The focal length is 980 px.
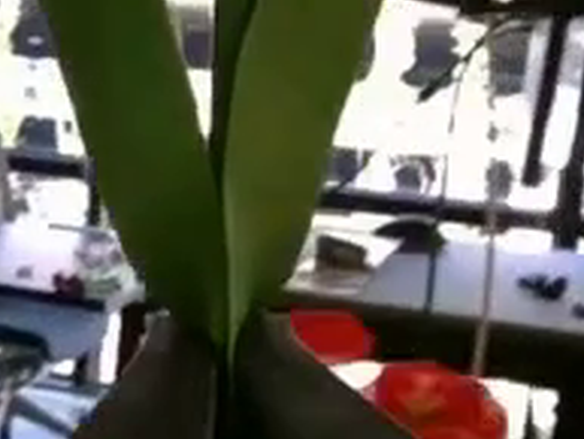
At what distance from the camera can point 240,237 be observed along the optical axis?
10.3cm

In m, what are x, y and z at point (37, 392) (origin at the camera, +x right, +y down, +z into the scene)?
(-0.818, 0.553, 3.075)

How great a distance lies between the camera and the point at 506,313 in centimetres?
97.6

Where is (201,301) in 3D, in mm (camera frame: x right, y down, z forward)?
(-10, 8, 100)

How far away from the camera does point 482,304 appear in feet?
3.252

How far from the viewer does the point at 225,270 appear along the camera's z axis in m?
0.101

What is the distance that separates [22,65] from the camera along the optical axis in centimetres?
355.2

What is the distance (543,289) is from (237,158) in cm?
102.7

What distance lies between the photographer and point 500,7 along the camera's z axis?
39.5cm

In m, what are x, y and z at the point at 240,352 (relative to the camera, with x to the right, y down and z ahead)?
(-0.005, 0.012, 0.091)

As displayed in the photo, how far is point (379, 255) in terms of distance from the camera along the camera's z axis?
1190mm

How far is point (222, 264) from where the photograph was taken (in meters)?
0.101

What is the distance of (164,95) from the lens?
9.8 cm
